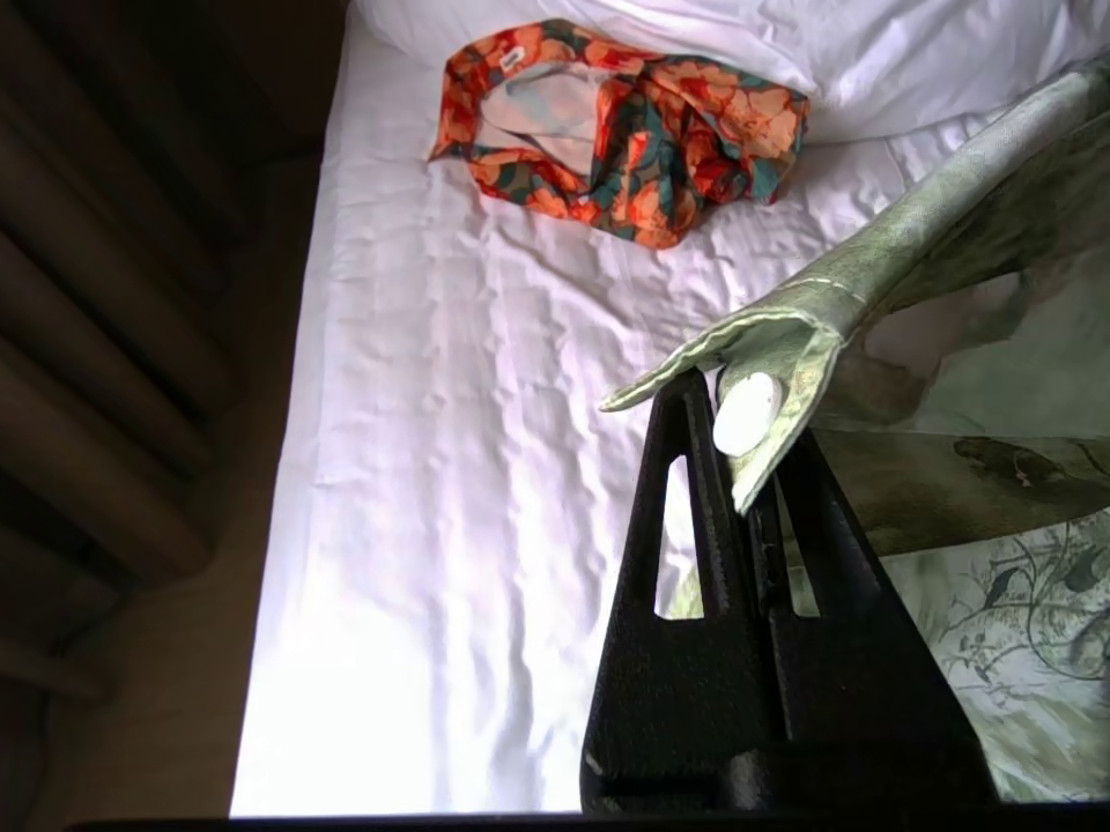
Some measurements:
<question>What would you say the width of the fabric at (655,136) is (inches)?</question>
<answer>7.9 inches</answer>
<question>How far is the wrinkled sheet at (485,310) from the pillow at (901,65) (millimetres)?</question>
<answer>540 millimetres</answer>
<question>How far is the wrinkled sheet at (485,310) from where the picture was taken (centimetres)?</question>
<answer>78.8 centimetres</answer>
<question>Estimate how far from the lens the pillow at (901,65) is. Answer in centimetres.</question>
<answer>82.8 centimetres</answer>
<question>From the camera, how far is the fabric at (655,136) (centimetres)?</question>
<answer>78.9 centimetres</answer>
